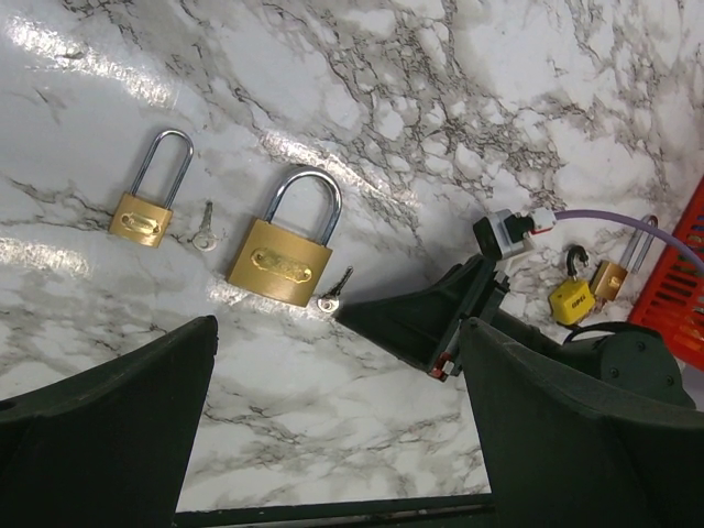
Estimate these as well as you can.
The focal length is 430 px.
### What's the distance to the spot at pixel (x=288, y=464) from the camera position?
Roughly 39.9 centimeters.

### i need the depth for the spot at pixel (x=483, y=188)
Roughly 40.6 centimeters.

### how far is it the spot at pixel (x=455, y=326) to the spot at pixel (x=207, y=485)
Roughly 24.8 centimeters.

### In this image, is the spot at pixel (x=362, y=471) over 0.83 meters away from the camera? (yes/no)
No.

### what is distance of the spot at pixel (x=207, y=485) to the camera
Roughly 36.2 centimeters.

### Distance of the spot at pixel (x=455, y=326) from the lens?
Roughly 32.7 centimeters.

